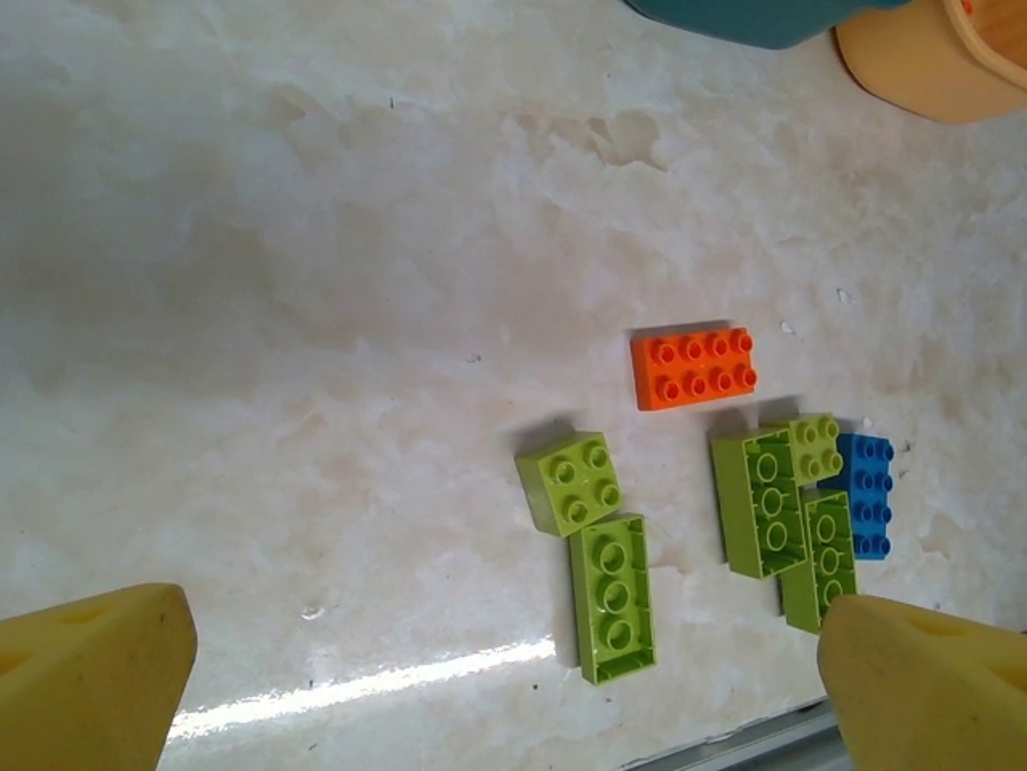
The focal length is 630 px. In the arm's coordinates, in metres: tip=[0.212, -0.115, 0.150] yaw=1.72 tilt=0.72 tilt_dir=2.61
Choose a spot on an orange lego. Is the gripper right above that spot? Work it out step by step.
Orange lego: at (694, 368)
Spot straight below the gripper: (312, 519)
Error right in the image ≈ 0.163 m
Error up in the image ≈ 0.060 m
Image right, in the arm's axes = (cos(yaw), sin(yaw)) = (cos(1.72), sin(1.72)) = (-0.149, 0.989)
Image up, in the arm's axes = (-sin(yaw), cos(yaw)) = (-0.989, -0.149)
Move = error right × image right + error up × image up = 0.163 × (-0.149, 0.989) + 0.060 × (-0.989, -0.149) = (-0.084, 0.152) m
New position = tip + move = (0.212, -0.115) + (-0.084, 0.152) = (0.128, 0.037) m
Length of the move = √((-0.084)² + 0.152²) = 0.174 m
Lined up (within 0.02 m)? 0.174 ≥ 0.02, so no
